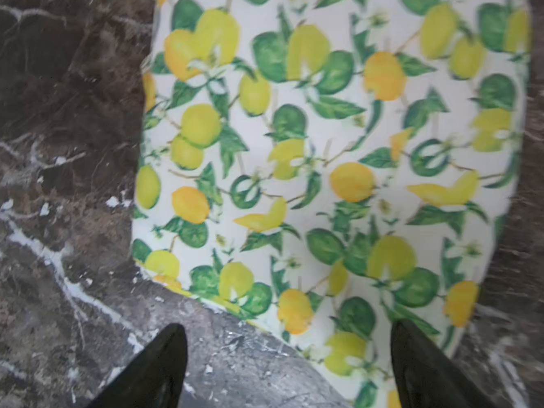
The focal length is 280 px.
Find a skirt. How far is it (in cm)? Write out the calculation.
Location: (321, 149)
Endpoints: (138, 160), (516, 186)
Size in the image = sqrt((516 - 138)**2 + (186 - 160)**2) = 379 px
True size ~ 20.7 cm
Distance = focal length * true size / size in the image = 280 * 20.7 / 379 = 15.3 cm
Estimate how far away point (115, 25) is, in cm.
24.5
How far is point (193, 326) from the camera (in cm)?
18.9
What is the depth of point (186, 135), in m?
0.154
